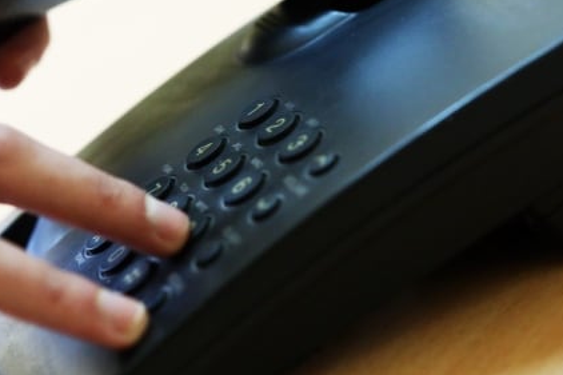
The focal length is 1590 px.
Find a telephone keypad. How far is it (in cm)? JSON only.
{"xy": [219, 195], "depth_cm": 39.8}
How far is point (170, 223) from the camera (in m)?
0.39
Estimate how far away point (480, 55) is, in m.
0.39
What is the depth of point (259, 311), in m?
0.37
